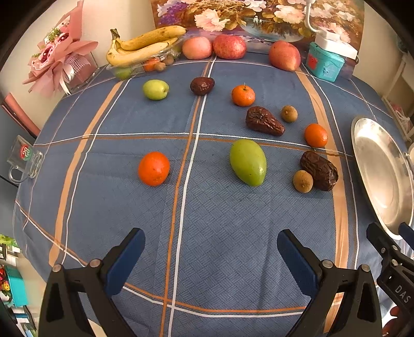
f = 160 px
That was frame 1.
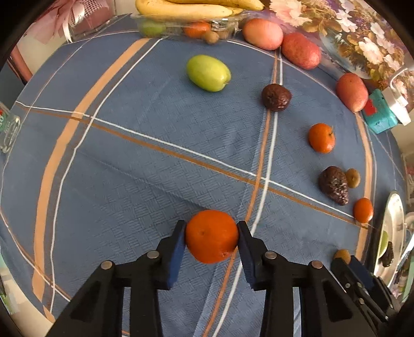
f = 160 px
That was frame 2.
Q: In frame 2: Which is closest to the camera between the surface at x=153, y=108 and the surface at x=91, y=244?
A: surface at x=91, y=244
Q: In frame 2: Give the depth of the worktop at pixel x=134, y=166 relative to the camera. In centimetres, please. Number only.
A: 13.3
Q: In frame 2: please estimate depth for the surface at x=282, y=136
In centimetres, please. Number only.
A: 15.9
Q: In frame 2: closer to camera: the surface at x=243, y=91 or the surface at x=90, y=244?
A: surface at x=90, y=244
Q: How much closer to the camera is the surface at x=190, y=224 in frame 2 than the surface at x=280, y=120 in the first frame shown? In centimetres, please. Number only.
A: 10.6
